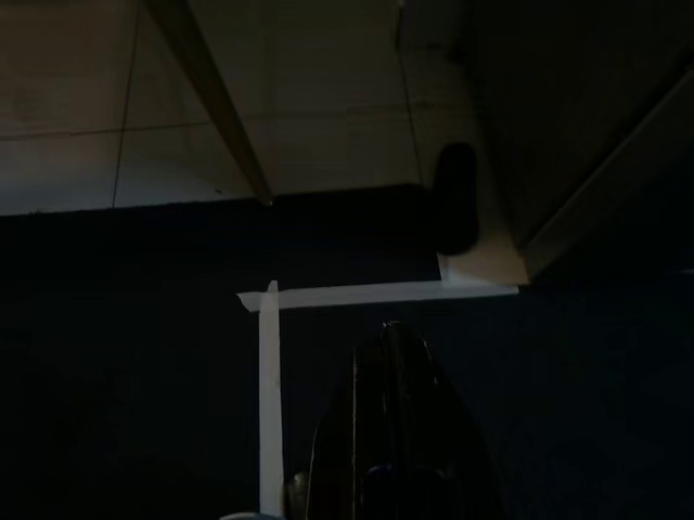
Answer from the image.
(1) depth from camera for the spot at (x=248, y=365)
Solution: 448 millimeters, roughly.
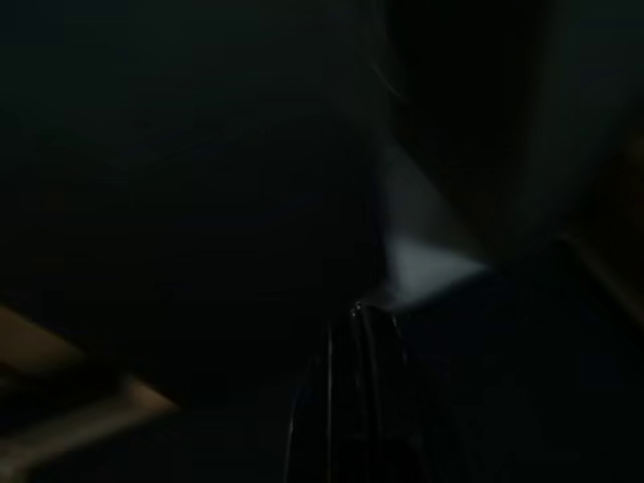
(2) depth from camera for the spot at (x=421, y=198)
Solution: 848 millimeters, roughly.
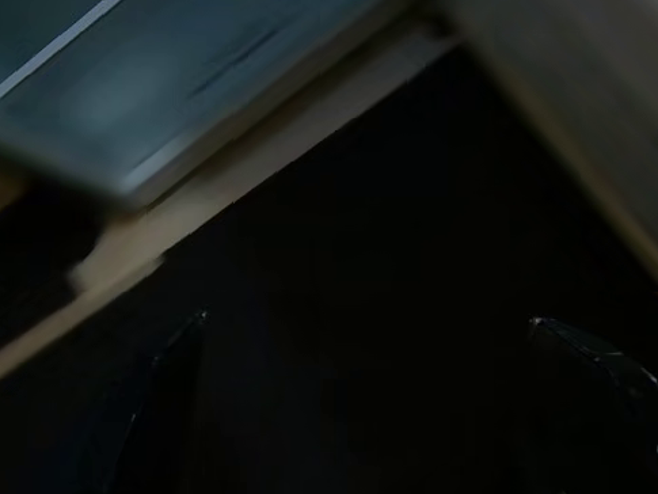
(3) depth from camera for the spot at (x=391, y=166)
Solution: 467 millimeters, roughly.
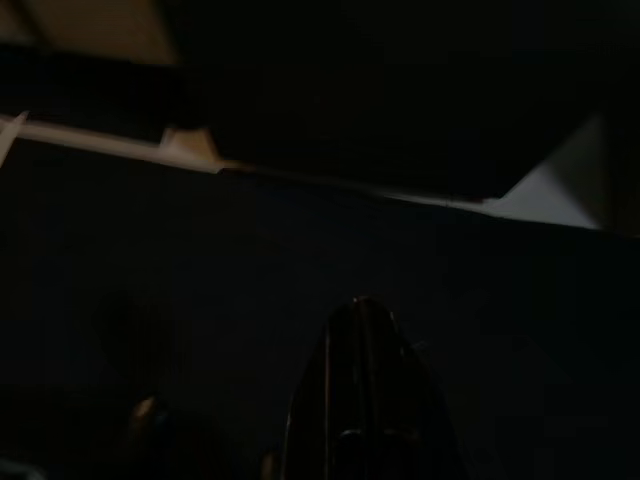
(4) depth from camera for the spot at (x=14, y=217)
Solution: 475 millimeters, roughly.
